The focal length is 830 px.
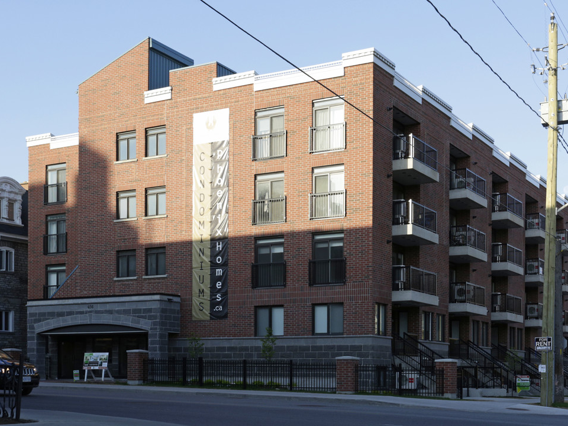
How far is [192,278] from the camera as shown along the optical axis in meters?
38.9

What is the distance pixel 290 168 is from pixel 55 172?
15583 millimetres

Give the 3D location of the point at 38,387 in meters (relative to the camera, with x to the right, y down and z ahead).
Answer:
(-9.48, 6.76, 32.09)

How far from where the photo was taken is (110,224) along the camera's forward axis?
1641 inches

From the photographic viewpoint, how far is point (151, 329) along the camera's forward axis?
3736 cm

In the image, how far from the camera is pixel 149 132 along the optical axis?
41.1 meters

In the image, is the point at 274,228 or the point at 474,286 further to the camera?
the point at 474,286

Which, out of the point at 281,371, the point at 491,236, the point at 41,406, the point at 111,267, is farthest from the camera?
the point at 491,236

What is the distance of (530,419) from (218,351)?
60.6 ft

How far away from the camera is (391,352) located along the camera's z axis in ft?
120

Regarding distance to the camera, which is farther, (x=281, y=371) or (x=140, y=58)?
(x=140, y=58)

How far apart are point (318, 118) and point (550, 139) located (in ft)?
36.1

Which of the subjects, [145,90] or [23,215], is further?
[23,215]

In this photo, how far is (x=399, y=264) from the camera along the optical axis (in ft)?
128

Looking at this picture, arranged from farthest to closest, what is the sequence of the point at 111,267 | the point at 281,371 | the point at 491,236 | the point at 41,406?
the point at 491,236 → the point at 111,267 → the point at 281,371 → the point at 41,406

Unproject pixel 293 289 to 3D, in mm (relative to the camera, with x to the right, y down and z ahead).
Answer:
(404, 3370, 36373)

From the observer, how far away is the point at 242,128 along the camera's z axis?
38.4 meters

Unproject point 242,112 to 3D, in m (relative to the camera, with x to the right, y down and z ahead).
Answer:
(-1.93, -4.65, 38.37)

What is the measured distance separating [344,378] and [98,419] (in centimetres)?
1481

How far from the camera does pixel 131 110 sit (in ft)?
136

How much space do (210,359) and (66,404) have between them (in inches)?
602

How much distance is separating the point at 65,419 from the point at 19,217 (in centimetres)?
3604

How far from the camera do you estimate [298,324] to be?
35.9m
